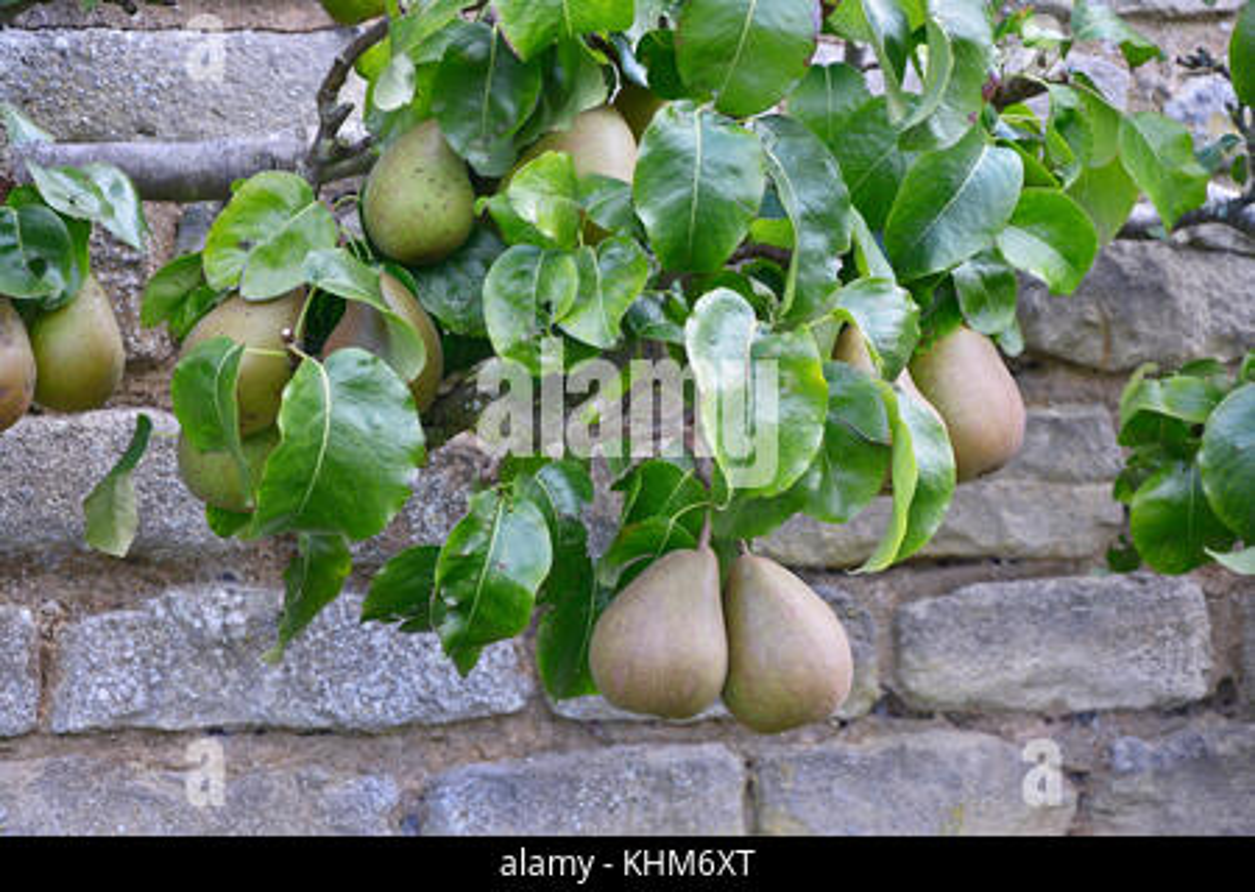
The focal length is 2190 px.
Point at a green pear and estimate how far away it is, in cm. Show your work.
Position in the image: (665, 639)
Edge pixels: (637, 712), (695, 550)
Size in pixels = √((695 − 637)² + (712 − 550)²) = 172 px
Physical size ≈ 8.4 cm
Distance from the camera = focal length × physical size ÷ size in pixels = 2190 × 8.4 ÷ 172 = 107.0 cm
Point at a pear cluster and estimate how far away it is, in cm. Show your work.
Position in the image: (723, 645)
Edge pixels: (595, 628), (852, 659)
Size in pixels = √((852 − 595)² + (659 − 628)²) = 259 px
Physical size ≈ 12.7 cm
Distance from the camera = focal length × physical size ÷ size in pixels = 2190 × 12.7 ÷ 259 = 107.4 cm
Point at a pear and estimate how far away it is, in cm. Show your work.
Position in the image: (782, 650)
Edge pixels: (757, 558), (801, 723)
Size in pixels = √((801 − 757)² + (723 − 558)²) = 171 px
Physical size ≈ 8.5 cm
Distance from the camera = focal length × physical size ÷ size in pixels = 2190 × 8.5 ÷ 171 = 108.9 cm
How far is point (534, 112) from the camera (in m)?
1.041
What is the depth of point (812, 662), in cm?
108.0
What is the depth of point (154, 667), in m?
1.519
